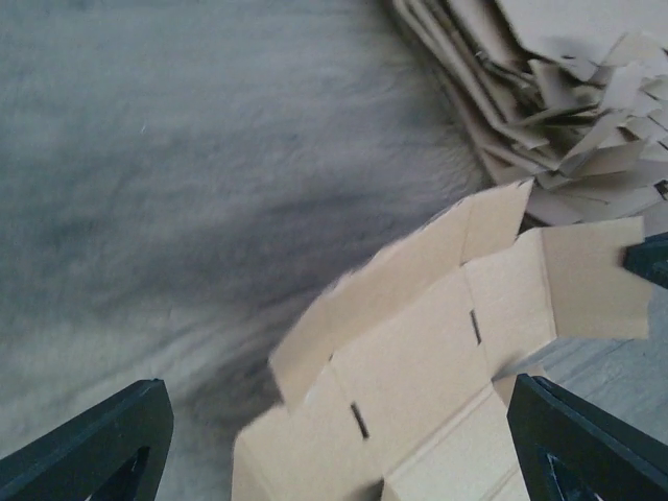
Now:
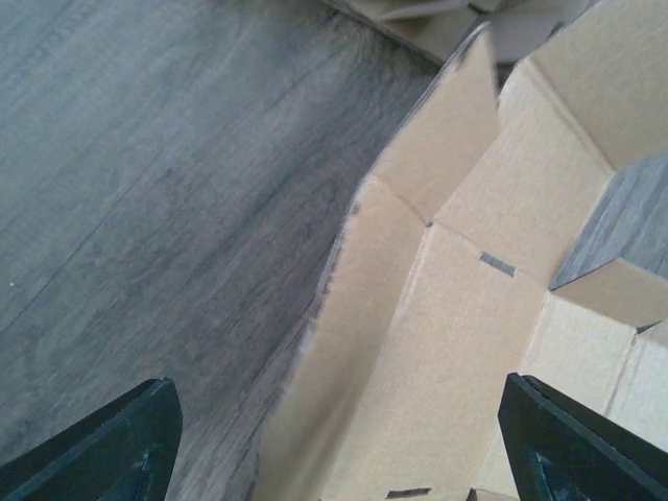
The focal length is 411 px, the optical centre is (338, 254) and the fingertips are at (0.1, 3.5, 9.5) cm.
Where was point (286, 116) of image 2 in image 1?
[389, 158]
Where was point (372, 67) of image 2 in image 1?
[457, 169]
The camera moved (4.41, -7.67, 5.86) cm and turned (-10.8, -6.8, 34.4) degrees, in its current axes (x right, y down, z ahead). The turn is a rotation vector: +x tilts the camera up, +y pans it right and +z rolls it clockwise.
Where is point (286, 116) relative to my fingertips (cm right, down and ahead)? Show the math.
In image 1: (389, 158)
Lens distortion: small
Corrected for the turn = (389, 158) rotated by (10.8, 6.8, -34.4) degrees = (349, 46)
Disparity in y = 46 - 116 = -70 px
Pixels from centre = 46 - 254 = -208 px
Depth = (focal length × move down - pixels from centre × move ahead) / disparity = (411 × (-7.67) - (-208) × 5.86) / (-70) = (-3152.37 - (-1218.88)) / (-70) = -1933.49 / (-70) = 27.6 cm
Right of the camera = (x - centre x) × depth / focal length = (286 - 338) × 27.6 / 411 = -3.5 cm
Down from the camera = (y - centre y) × depth / focal length = (116 - 254) × 27.6 / 411 = -9.3 cm
Offset = (right, down, depth) - fingertips = (-3.5, -9.3, 27.6) - (0.1, 3.5, 9.5) = (-3.6, -12.8, 18.1) cm
Would closing now pinch that exact spot? no
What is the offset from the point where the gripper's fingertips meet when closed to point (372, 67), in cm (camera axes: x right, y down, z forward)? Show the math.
In image 1: (457, 169)
Lens distortion: small
Corrected for the turn = (457, 169) rotated by (10.8, 6.8, -34.4) degrees = (418, 9)
Disparity in y = 9 - 67 = -58 px
Pixels from centre = 9 - 254 = -245 px
Depth = (focal length × move down - pixels from centre × move ahead) / disparity = (411 × (-7.67) - (-245) × 5.86) / (-58) = (-3152.37 - (-1435.7)) / (-58) = -1716.67 / (-58) = 29.6 cm
Right of the camera = (x - centre x) × depth / focal length = (372 - 338) × 29.6 / 411 = 2.4 cm
Down from the camera = (y - centre y) × depth / focal length = (67 - 254) × 29.6 / 411 = -13.5 cm
Offset = (right, down, depth) - fingertips = (2.4, -13.5, 29.6) - (0.1, 3.5, 9.5) = (2.3, -17.0, 20.1) cm
Would closing now pinch that exact spot? no
